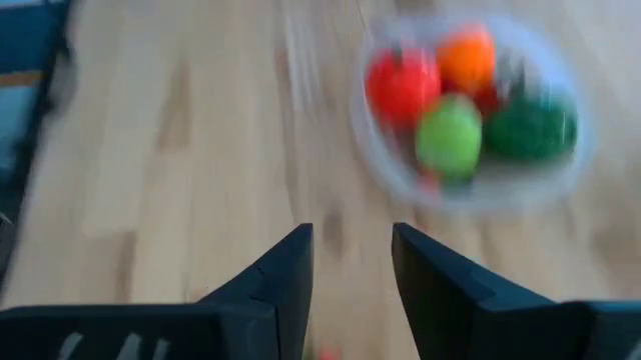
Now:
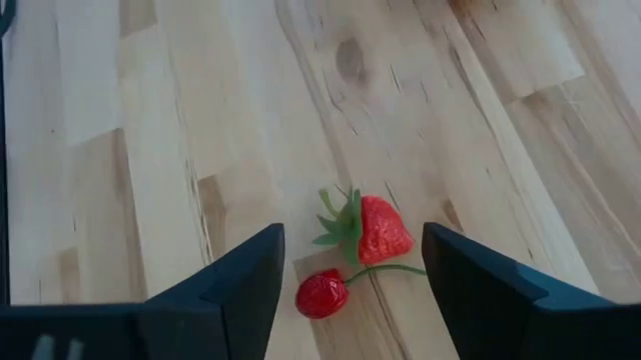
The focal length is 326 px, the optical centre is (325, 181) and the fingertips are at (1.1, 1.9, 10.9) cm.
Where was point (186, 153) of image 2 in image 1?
[186, 267]
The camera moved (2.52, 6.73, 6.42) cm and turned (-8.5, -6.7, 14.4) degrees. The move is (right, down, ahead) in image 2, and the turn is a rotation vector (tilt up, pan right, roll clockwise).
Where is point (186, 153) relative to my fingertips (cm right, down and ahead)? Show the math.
In image 1: (186, 267)
Lens distortion: small
With the camera's turn undone = (186, 267) rotated by (8.5, 6.7, -14.4) degrees = (250, 240)
Disparity in y = 240 − 153 = 87 px
Pixels from centre = 240 − 181 = 59 px
Depth = (focal length × move down − pixels from centre × move ahead) / disparity = (326 × 6.73 − 59 × 6.42) / 87 = (2193.98 − 378.78) / 87 = 1815.2 / 87 = 20.9 cm
Right of the camera = (x − centre x) × depth / focal length = (186 − 325) × 20.9 / 326 = -8.9 cm
Down from the camera = (y − centre y) × depth / focal length = (153 − 181) × 20.9 / 326 = -1.8 cm
From the fingertips = (right, down, depth) − fingertips = (-8.9, -1.8, 20.9) − (1.1, 1.9, 10.9) = (-10.0, -3.7, 10.0) cm
Between the fingers? no
